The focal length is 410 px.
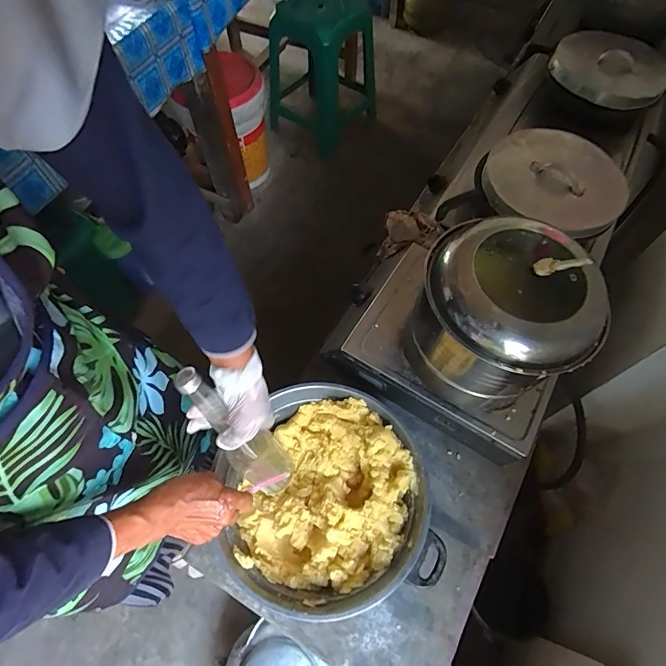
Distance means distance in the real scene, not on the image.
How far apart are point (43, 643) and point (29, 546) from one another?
3.025 ft

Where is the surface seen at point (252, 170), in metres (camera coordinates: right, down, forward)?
(-0.299, -0.603, 1.515)

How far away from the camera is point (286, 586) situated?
559 millimetres

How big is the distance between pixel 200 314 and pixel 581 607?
2.511ft

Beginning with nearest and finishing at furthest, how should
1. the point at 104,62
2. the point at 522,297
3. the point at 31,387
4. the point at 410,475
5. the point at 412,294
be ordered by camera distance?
1. the point at 104,62
2. the point at 31,387
3. the point at 522,297
4. the point at 410,475
5. the point at 412,294

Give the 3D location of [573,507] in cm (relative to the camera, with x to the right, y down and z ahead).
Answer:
(53.9, 39.0, 91.1)

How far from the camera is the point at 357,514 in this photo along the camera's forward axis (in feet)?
1.98

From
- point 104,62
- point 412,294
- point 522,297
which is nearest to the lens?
point 104,62

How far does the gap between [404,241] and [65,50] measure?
67.2 cm

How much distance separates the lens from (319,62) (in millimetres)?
1456

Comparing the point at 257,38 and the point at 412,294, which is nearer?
the point at 412,294

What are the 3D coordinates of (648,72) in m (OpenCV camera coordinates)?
(0.669, -0.552, 0.863)

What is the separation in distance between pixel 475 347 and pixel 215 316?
0.30m

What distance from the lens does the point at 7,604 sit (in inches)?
11.45

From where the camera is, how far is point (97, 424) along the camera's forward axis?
0.41m

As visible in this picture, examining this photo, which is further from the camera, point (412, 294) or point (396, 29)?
point (396, 29)

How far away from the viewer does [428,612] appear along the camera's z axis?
0.61 m

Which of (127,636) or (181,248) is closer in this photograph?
(181,248)

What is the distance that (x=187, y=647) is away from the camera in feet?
3.02

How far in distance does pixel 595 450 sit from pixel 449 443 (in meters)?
0.38

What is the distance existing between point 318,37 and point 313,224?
2.079 ft

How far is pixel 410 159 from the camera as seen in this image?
1700 millimetres

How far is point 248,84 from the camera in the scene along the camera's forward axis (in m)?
1.34
